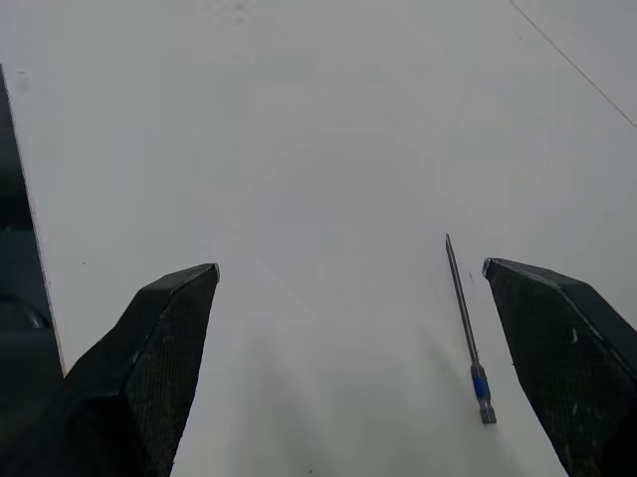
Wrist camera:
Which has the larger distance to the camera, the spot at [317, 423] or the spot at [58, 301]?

The spot at [58, 301]

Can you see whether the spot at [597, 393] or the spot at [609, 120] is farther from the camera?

The spot at [609, 120]

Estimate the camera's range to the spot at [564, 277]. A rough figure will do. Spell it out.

Eight centimetres

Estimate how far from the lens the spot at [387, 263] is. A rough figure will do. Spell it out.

Twenty centimetres

